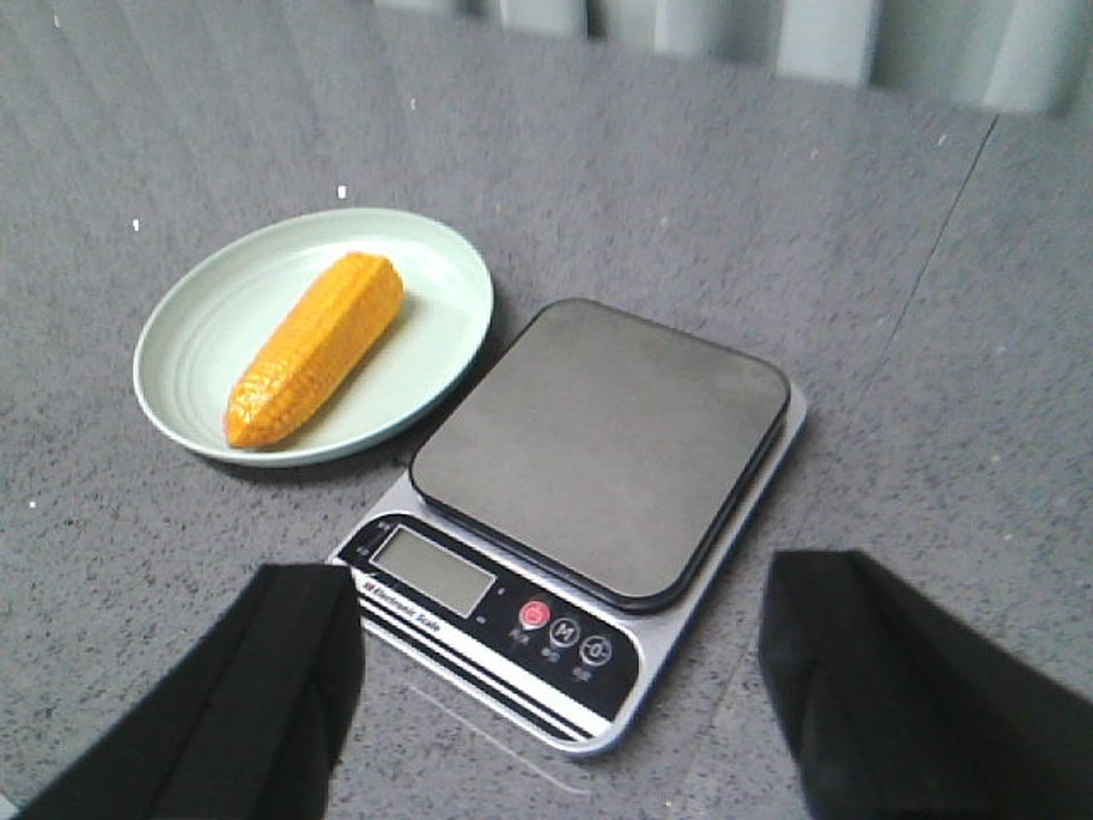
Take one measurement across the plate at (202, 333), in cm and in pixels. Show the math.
Real size ~ 19.7 cm
Edge pixels: (138, 400), (489, 275)
Size in pixels = sqrt((489 - 138)**2 + (400 - 275)**2) = 373 px
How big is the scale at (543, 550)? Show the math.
Real size ~ 19.8 cm
Edge pixels: (453, 682), (675, 331)
Size in pixels = sqrt((675 - 453)**2 + (682 - 331)**2) = 415 px
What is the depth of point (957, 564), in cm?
36.5
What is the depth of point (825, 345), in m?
0.460
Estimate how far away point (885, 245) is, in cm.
51.3
